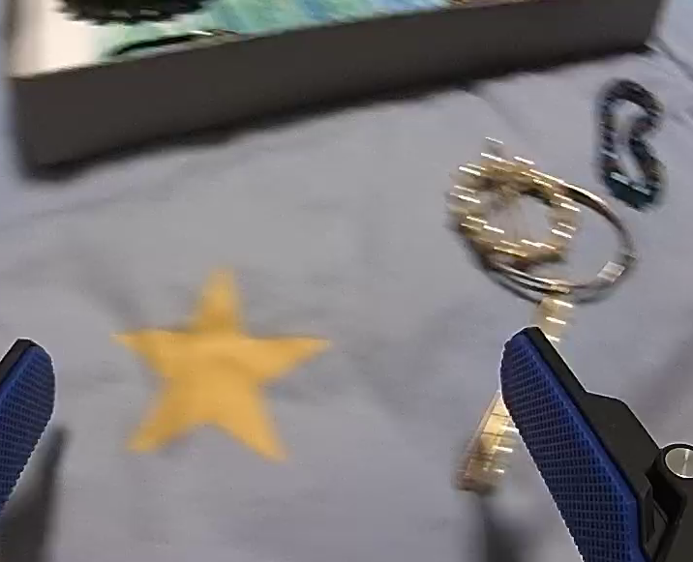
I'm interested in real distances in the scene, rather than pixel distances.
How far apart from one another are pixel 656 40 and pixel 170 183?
259 mm

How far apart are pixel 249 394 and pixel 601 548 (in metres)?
0.091

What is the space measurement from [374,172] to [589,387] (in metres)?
0.094

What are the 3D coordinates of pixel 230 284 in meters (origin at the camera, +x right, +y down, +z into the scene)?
(-0.031, 0.001, 0.157)

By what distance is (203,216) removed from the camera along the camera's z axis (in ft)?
0.558

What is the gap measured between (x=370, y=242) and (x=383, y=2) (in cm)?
15.8

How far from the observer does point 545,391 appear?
9.8cm

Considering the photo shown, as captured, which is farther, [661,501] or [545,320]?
[545,320]

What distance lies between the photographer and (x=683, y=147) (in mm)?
209

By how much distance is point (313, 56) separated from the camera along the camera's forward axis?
0.189 meters

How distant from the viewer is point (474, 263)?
17.0cm

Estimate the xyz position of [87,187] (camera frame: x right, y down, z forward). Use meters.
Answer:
(-0.083, -0.029, 0.178)

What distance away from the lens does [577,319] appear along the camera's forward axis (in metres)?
0.160

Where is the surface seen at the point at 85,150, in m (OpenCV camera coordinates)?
(-0.087, -0.042, 0.182)

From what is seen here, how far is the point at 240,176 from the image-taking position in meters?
0.182

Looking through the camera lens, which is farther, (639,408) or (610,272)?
(610,272)

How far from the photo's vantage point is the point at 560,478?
90 mm

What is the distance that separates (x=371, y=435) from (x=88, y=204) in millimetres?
109

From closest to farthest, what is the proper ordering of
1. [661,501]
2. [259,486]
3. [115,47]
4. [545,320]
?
[661,501], [259,486], [545,320], [115,47]

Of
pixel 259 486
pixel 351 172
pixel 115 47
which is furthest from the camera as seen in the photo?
pixel 115 47

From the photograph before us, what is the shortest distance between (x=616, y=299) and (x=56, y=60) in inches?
9.16

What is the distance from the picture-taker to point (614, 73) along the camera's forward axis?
23.7 centimetres

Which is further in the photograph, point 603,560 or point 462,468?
point 462,468
